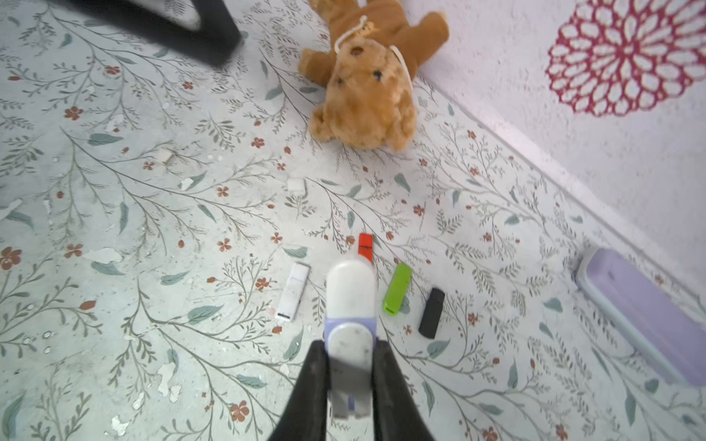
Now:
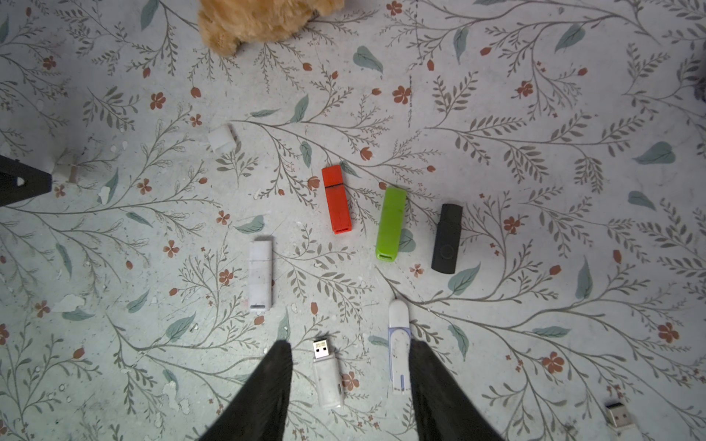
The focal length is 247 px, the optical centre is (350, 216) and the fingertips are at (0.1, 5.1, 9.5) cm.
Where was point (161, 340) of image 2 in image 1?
[179, 319]
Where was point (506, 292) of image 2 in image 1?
[464, 367]
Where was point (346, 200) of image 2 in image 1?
[371, 260]
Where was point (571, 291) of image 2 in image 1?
[505, 380]
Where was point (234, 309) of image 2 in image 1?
[259, 313]
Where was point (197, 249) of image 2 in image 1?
[246, 253]
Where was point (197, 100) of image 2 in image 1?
[287, 155]
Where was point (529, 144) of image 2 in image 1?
[487, 270]
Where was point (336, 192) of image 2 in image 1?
[365, 252]
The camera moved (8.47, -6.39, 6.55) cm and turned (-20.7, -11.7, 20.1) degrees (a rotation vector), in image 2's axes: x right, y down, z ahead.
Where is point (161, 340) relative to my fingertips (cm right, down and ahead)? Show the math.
In image 1: (179, 319)
Lens distortion: small
With the camera's turn undone = (179, 319) rotated by (20.7, 11.7, -20.1) degrees = (279, 255)
Shift in x = 279 - 161 = 118 px
Pixels from centre = 279 - 350 = -71 px
Depth = (focal length * move right - pixels from centre * move ahead) / shift = (247 * 8.47 - (-71) * 6.55) / 118 = (2092.09 - (-465.05)) / 118 = 2557.14 / 118 = 21.7 cm
Right of the camera ~ -16.7 cm
Down from the camera ~ 10.3 cm
From the fingertips = (right, down, depth) - fingertips = (-16.7, 10.3, 21.7) - (0.1, 5.1, 9.5) = (-16.8, 5.2, 12.2) cm
Would closing now pinch that exact spot? no
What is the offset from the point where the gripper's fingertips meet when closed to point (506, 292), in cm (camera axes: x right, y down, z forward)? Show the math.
In image 1: (464, 367)
Lens distortion: small, but non-square pixels can throw off triangulation
Depth ~ 20.6 cm
Right of the camera ~ 13.1 cm
Down from the camera ~ 6.0 cm
From the fingertips = (right, down, depth) - fingertips = (13.1, 6.0, 20.6) - (0.1, 5.1, 9.5) = (13.0, 0.9, 11.1) cm
Would closing now pinch that exact spot? no
